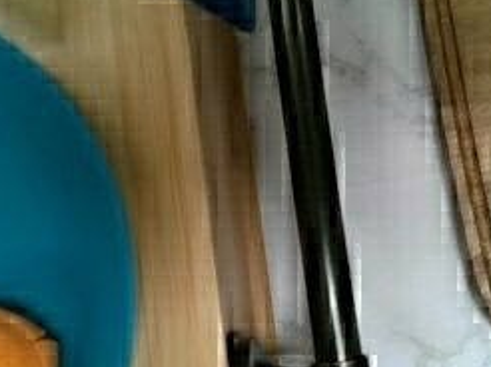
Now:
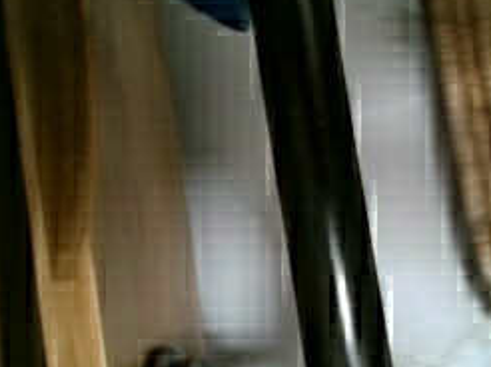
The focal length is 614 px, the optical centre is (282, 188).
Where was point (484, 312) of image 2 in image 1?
[483, 318]
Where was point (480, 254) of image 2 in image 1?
[478, 280]
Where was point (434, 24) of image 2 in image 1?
[447, 132]
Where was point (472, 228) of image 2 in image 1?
[472, 262]
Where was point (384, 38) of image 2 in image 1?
[415, 138]
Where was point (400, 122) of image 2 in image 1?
[427, 193]
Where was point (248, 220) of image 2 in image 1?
hidden
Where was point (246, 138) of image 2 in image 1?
hidden
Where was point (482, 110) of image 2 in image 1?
[479, 187]
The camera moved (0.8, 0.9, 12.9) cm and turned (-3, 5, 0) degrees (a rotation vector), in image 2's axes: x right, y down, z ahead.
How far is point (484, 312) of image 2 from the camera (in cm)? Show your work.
Same point in image 1: (483, 318)
Lens distortion: small
With the camera's turn undone = (483, 318) rotated by (3, -5, 0) degrees = (424, 282)
Parallax in x = 424 − 484 = -60 px
Pixels from centre = 424 − 282 = 142 px
Depth = (focal length × move right − pixels from centre × move ahead) / parallax = (614 × 0.8 − 142 × 12.9) / (-60) = (491.2 − 1831.8) / (-60) = -1340.6 / (-60) = 22.3 cm
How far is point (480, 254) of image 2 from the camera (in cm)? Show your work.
Same point in image 1: (478, 280)
Lens distortion: small
With the camera's turn undone = (478, 280) rotated by (3, -5, 0) degrees = (419, 246)
Parallax in x = 419 − 480 = -61 px
Pixels from centre = 419 − 282 = 137 px
Depth = (focal length × move right − pixels from centre × move ahead) / parallax = (614 × 0.8 − 137 × 12.9) / (-61) = (491.2 − 1767.3) / (-61) = -1276.1 / (-61) = 20.9 cm
